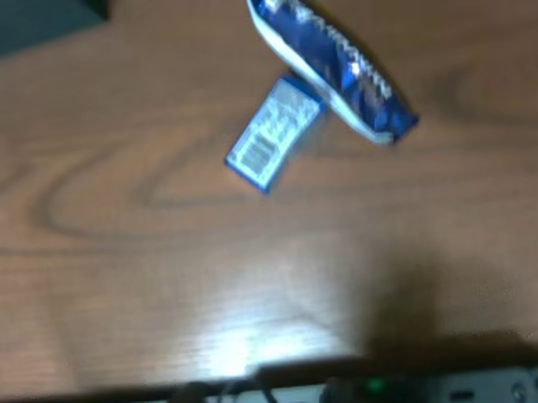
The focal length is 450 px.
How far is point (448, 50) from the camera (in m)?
0.306
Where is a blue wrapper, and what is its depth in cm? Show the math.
Pixel: (308, 42)
Opposite edges: (309, 84), (350, 42)
Size in the image = √((350 - 309)² + (84 - 42)²) = 59 px
True size ≈ 3.8 cm
Distance from the camera = focal length · true size / size in the image = 450 · 3.8 / 59 = 29.0 cm
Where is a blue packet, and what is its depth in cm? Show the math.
Pixel: (291, 108)
Opposite edges: (244, 176), (307, 86)
Size in the image = √((307 - 244)² + (176 - 86)²) = 110 px
True size ≈ 7.5 cm
Distance from the camera = focal length · true size / size in the image = 450 · 7.5 / 110 = 30.7 cm
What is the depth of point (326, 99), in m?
0.316
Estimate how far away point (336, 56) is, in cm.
29.8
